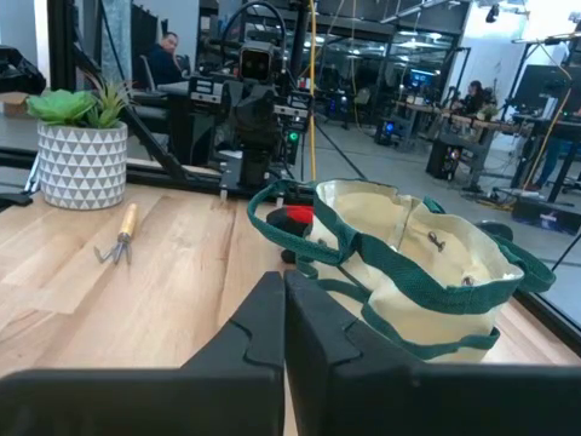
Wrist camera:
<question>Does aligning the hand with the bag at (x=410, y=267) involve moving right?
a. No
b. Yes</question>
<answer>b</answer>
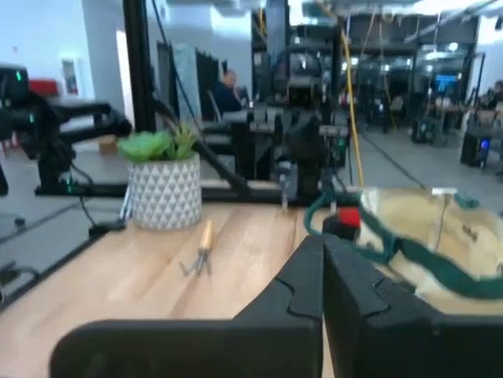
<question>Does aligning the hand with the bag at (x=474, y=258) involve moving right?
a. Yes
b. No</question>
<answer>a</answer>
